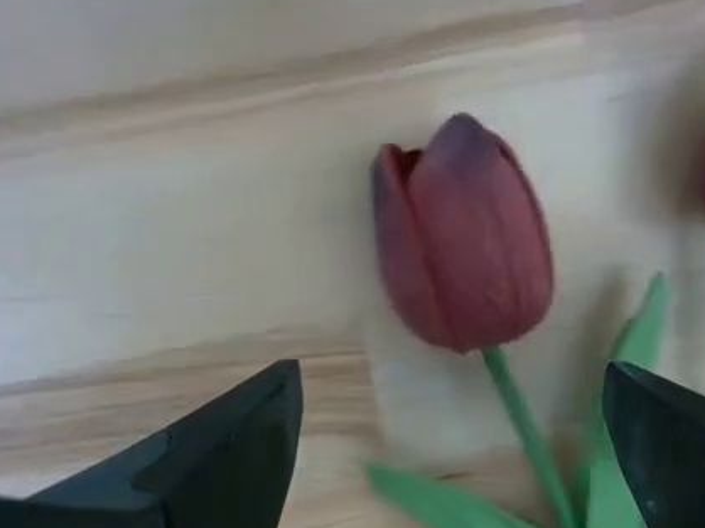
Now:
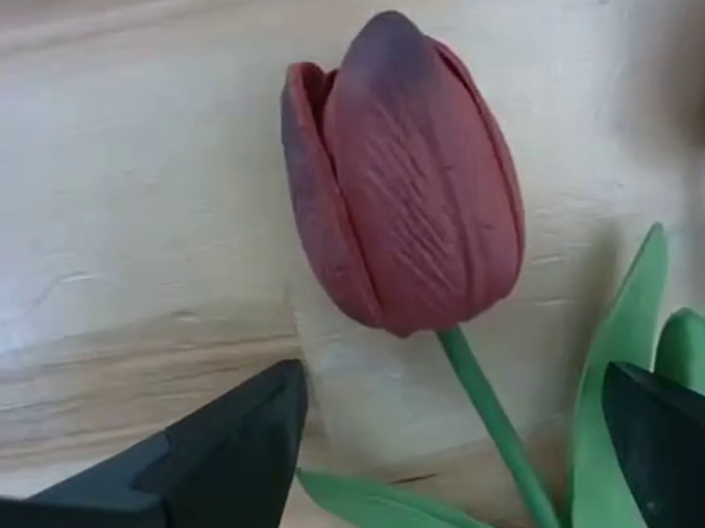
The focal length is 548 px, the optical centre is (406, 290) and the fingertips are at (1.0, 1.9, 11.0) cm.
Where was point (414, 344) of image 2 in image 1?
[466, 361]
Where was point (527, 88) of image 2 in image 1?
[553, 161]
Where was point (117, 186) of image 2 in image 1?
[230, 229]
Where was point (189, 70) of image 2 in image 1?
[296, 143]
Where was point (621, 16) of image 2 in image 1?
[624, 110]
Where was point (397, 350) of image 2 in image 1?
[448, 366]
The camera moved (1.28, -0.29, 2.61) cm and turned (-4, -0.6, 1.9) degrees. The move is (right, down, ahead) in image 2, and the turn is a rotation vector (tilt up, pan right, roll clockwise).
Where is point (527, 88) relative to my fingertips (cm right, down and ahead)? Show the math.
Match in image 1: (553, 161)
Lens distortion: small
Without the rotation = (553, 161) rotated by (4, 0.6, -1.9) degrees = (557, 114)
Shift in x = 557 - 527 = 30 px
Pixels from centre = 557 - 406 = 151 px
Depth = (focal length * move right - pixels from centre * move ahead) / shift = (548 * 1.28 - 151 * 2.61) / 30 = (701.44 - 394.11) / 30 = 307.33 / 30 = 10.2 cm
Right of the camera = (x - centre x) * depth / focal length = (527 - 406) * 10.2 / 548 = 2.3 cm
Down from the camera = (y - centre y) * depth / focal length = (88 - 290) * 10.2 / 548 = -3.8 cm
Offset = (right, down, depth) - fingertips = (2.3, -3.8, 10.2) - (1.0, 1.9, 11.0) = (1.3, -5.7, -0.8) cm
Between the fingers? no
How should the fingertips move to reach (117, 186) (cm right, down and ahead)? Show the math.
Match in image 1: (230, 229)
Lens distortion: small
Without the rotation = (230, 229) rotated by (4, 0.6, -1.9) degrees = (232, 196)
Shift in x = 232 - 117 = 115 px
Pixels from centre = 232 - 406 = -174 px
Depth = (focal length * move right - pixels from centre * move ahead) / shift = (548 * 1.28 - (-174) * 2.61) / 115 = (701.44 - (-454.14)) / 115 = 1155.58 / 115 = 10.0 cm
Right of the camera = (x - centre x) * depth / focal length = (117 - 406) * 10.0 / 548 = -5.3 cm
Down from the camera = (y - centre y) * depth / focal length = (186 - 290) * 10.0 / 548 = -1.9 cm
Offset = (right, down, depth) - fingertips = (-5.3, -1.9, 10.0) - (1.0, 1.9, 11.0) = (-6.3, -3.8, -1.0) cm
Between the fingers? no
